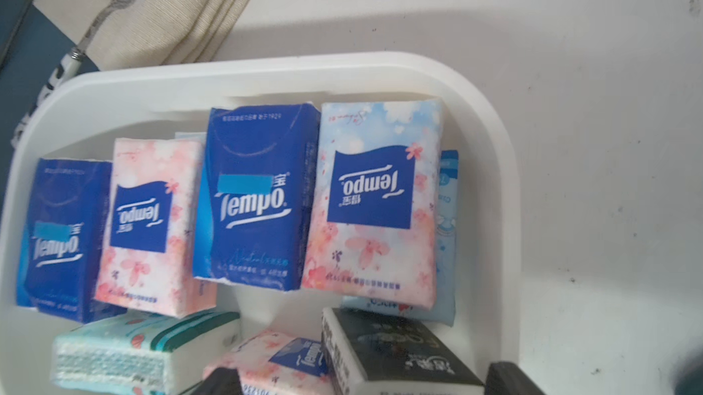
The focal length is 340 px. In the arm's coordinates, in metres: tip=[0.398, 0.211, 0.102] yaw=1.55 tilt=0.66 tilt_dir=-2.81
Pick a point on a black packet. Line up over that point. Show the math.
Black packet: pixel (397, 360)
Going straight down, the gripper lands at: (361, 358)
Offset right in the picture ≈ 0.011 m
Offset up in the picture ≈ -0.002 m
Picture right, in the arm's axes = (cos(yaw), sin(yaw)) = (cos(1.55), sin(1.55)) = (0.021, 1.000)
Picture up, in the arm's axes = (-sin(yaw), cos(yaw)) = (-1.000, 0.021)
Move = offset right × picture right + offset up × picture up = 0.011 × (0.021, 1.000) + (-0.002) × (-1.000, 0.021) = (0.002, 0.011) m
Target = tip + move = (0.398, 0.211) + (0.002, 0.011) = (0.400, 0.222) m
Length of the move = √(0.002² + 0.011²) = 0.011 m
Lined up to begin with (within 0.02 m)? 0.011 < 0.02, so yes
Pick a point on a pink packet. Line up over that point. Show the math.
Pink packet: pixel (278, 371)
Going straight down, the gripper lands at: (361, 358)
Offset right in the picture ≈ -0.041 m
Offset up in the picture ≈ -0.017 m
Picture right, in the arm's axes = (cos(yaw), sin(yaw)) = (cos(1.55), sin(1.55)) = (0.021, 1.000)
Picture up, in the arm's axes = (-sin(yaw), cos(yaw)) = (-1.000, 0.021)
Move = offset right × picture right + offset up × picture up = -0.041 × (0.021, 1.000) + (-0.017) × (-1.000, 0.021) = (0.016, -0.041) m
Target = tip + move = (0.398, 0.211) + (0.016, -0.041) = (0.414, 0.170) m
Length of the move = √(0.016² + (-0.041)²) = 0.044 m
Lined up to begin with (within 0.02 m)? 0.044 ≥ 0.02, so no
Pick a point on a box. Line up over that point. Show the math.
Box: pixel (253, 67)
Going straight down, the gripper lands at: (361, 358)
Offset right in the picture ≈ -0.048 m
Offset up in the picture ≈ 0.103 m
Picture right, in the arm's axes = (cos(yaw), sin(yaw)) = (cos(1.55), sin(1.55)) = (0.021, 1.000)
Picture up, in the arm's axes = (-sin(yaw), cos(yaw)) = (-1.000, 0.021)
Move = offset right × picture right + offset up × picture up = -0.048 × (0.021, 1.000) + 0.103 × (-1.000, 0.021) = (-0.104, -0.046) m
Target = tip + move = (0.398, 0.211) + (-0.104, -0.046) = (0.294, 0.165) m
Length of the move = √((-0.104)² + (-0.046)²) = 0.114 m
Lined up to begin with (within 0.02 m)? 0.114 ≥ 0.02, so no
